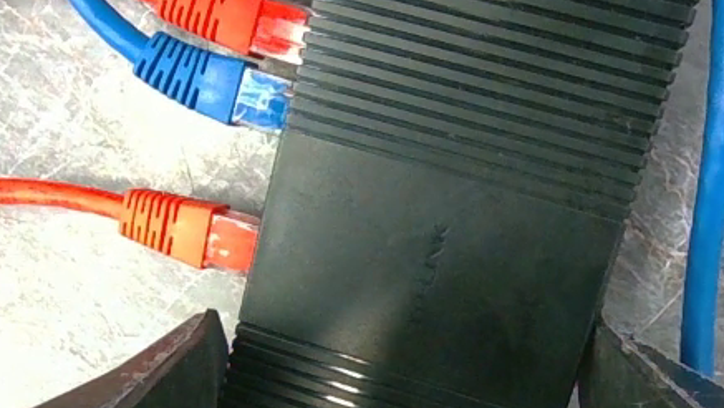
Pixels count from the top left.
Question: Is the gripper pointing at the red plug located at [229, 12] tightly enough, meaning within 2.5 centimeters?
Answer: no

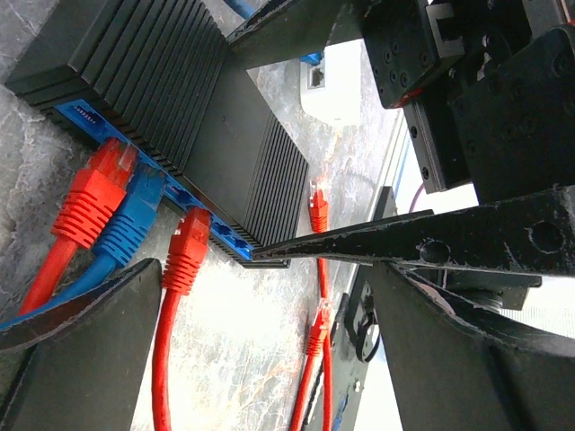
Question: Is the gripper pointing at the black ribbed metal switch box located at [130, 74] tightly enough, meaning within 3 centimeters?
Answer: no

